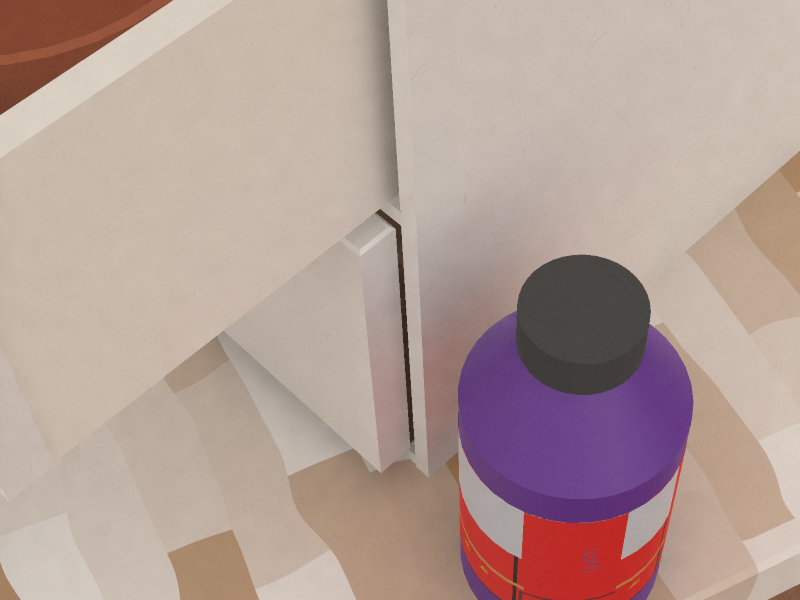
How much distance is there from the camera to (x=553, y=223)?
1.390 feet

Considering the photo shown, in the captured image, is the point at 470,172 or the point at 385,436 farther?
the point at 385,436

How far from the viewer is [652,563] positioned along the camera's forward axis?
0.422 metres

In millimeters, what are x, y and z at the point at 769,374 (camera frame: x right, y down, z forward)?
(114, 23, 485)

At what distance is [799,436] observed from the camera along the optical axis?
0.472 m

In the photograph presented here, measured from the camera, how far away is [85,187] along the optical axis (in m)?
0.288

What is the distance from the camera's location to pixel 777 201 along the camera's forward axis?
0.523m

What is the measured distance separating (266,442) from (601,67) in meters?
0.163

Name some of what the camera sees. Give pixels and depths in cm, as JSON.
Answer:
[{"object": "bottle", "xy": [570, 440], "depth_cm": 36.2}]

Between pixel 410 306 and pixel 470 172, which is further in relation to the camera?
pixel 410 306

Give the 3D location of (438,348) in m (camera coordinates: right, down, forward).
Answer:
(0.010, 0.013, 0.418)

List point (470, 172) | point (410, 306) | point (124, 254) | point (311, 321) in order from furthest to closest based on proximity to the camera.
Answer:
point (311, 321) → point (410, 306) → point (470, 172) → point (124, 254)

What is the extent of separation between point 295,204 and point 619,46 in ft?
0.324

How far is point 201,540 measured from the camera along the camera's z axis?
460mm

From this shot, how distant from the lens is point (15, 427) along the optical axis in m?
0.314

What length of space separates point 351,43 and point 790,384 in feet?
0.725

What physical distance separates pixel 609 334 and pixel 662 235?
0.147m

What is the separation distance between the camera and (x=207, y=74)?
29.4cm
